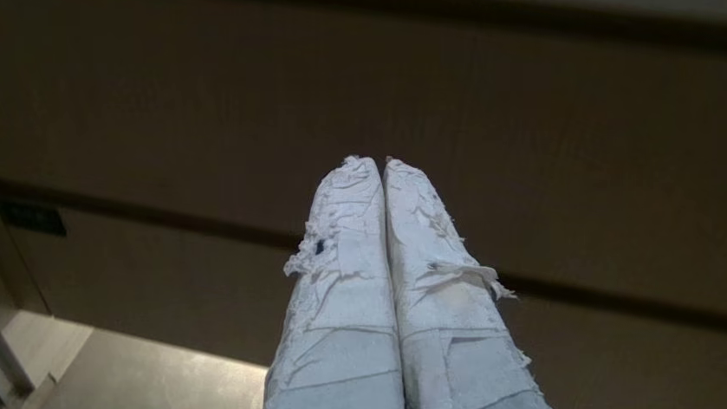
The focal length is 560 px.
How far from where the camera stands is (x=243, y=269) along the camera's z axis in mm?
688

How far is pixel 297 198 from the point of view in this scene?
0.59m

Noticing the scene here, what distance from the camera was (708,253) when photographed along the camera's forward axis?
1.768 feet

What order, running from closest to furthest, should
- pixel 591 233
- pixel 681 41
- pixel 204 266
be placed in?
1. pixel 681 41
2. pixel 591 233
3. pixel 204 266

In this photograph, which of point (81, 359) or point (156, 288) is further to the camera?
point (81, 359)

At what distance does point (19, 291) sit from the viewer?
0.83 m

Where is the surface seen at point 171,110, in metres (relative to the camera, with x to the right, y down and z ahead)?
(-0.191, -0.093, 0.542)

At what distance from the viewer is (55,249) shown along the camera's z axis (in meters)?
0.75

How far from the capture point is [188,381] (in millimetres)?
1007

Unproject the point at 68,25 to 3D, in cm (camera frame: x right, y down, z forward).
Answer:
(-27.5, -16.6, 50.5)

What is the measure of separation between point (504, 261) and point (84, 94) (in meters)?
0.46

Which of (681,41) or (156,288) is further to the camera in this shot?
(156,288)

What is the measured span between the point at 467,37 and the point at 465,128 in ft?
0.27

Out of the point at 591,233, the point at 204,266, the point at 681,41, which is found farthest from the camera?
the point at 204,266

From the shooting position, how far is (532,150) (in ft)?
1.65

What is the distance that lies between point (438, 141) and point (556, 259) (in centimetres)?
18.3

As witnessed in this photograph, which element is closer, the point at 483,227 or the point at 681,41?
the point at 681,41

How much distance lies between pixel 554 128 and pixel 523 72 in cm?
6.0

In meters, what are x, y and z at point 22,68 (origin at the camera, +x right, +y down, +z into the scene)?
(-0.345, -0.138, 0.545)

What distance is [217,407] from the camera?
971mm

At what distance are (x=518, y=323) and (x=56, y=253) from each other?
61.6 cm

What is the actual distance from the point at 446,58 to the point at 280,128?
170mm

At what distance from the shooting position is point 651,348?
639 millimetres
